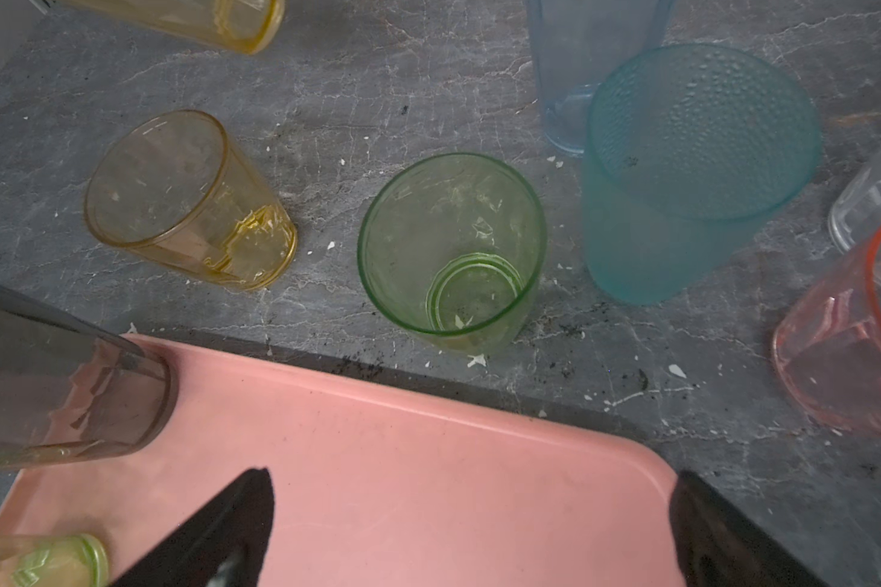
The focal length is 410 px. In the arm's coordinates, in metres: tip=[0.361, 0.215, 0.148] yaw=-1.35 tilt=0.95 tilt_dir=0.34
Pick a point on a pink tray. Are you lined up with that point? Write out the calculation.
Pink tray: at (449, 508)
Going straight down, the gripper lands at: (506, 480)
Offset right in the image ≈ -0.031 m
Offset up in the image ≈ -0.013 m
Image right, in the arm's axes = (cos(yaw), sin(yaw)) = (cos(-1.35), sin(-1.35)) = (0.219, -0.976)
Image up, in the arm's axes = (-sin(yaw), cos(yaw)) = (0.976, 0.219)
Move = offset right * image right + offset up * image up = -0.031 * (0.219, -0.976) + (-0.013) * (0.976, 0.219) = (-0.019, 0.027) m
Target = tip + move = (0.361, 0.215) + (-0.019, 0.027) = (0.342, 0.242) m
Length of the move = sqrt((-0.019)^2 + 0.027^2) = 0.033 m
Lined up (within 0.02 m)? 0.033 >= 0.02, so no
